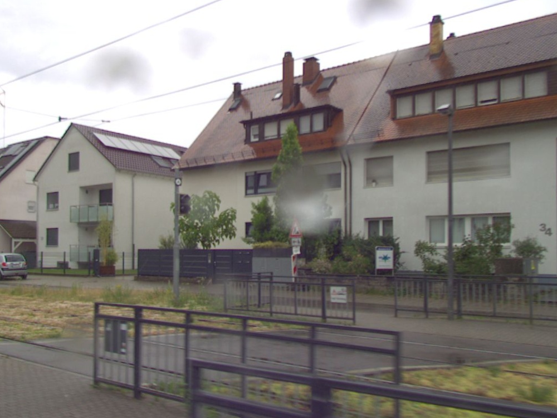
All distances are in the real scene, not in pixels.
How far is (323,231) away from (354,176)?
11.4ft

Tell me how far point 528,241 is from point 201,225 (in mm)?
14322

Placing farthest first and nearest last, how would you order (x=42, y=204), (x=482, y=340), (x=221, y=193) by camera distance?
(x=42, y=204) → (x=221, y=193) → (x=482, y=340)

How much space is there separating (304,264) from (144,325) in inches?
498

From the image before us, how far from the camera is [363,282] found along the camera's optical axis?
2106cm

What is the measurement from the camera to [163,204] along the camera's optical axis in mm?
42107

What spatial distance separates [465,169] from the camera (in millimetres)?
24393

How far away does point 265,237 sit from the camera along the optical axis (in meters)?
25.1

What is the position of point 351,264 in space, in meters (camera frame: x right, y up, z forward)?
(2.75, -2.10, 21.74)

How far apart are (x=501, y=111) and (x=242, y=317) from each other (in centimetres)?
1571

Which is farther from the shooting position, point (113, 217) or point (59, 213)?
point (59, 213)

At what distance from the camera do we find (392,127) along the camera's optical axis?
1029 inches

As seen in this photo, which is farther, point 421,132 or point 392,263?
point 421,132

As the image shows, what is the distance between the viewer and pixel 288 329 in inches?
433

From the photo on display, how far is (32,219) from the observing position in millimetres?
49588

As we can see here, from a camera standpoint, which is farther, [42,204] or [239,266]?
[42,204]

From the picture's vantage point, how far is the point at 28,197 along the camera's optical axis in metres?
49.4

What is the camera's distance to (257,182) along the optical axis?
100 ft

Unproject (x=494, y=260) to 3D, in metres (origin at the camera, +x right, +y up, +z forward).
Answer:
(7.27, -1.73, 19.61)

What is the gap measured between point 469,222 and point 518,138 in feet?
12.1

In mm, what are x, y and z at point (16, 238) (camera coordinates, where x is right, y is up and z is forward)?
(-22307, -2417, 45305)

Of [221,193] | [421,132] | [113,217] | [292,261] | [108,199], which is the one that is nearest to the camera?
[292,261]

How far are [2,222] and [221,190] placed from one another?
26214 mm
